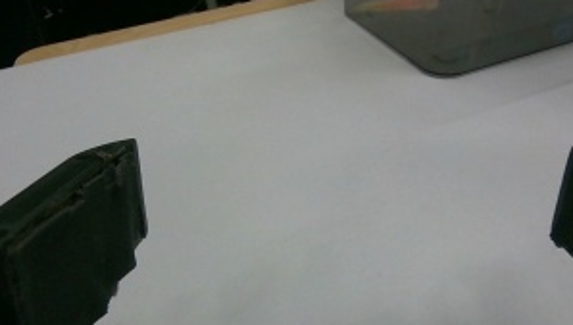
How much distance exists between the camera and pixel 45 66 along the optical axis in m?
0.38

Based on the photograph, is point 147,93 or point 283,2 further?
point 283,2

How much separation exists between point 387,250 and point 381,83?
146mm

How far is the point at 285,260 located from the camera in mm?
191

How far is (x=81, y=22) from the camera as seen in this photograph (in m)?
1.76

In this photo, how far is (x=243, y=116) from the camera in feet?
0.93

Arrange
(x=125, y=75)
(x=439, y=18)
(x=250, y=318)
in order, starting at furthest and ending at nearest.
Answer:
(x=125, y=75)
(x=439, y=18)
(x=250, y=318)

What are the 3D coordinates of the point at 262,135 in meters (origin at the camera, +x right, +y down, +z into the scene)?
(-0.015, -0.017, 0.264)

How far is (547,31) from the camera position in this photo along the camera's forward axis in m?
0.29

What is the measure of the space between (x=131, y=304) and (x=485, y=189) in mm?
175

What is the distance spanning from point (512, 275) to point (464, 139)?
9.2cm

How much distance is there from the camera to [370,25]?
1.166ft

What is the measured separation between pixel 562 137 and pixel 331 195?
13.9cm

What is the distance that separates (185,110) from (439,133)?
172 mm

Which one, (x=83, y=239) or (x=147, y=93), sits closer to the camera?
(x=83, y=239)

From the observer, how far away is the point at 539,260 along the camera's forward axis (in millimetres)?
174

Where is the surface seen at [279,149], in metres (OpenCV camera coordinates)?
(-0.004, -0.008, 0.252)

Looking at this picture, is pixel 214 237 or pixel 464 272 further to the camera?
pixel 214 237

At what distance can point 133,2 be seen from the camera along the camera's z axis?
5.265ft

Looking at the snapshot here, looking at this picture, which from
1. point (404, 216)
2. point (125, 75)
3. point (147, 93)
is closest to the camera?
point (404, 216)

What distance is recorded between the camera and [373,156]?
0.776ft

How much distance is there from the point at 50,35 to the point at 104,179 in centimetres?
160.2

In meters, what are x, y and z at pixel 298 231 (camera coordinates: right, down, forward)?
(0.006, 0.033, 0.202)
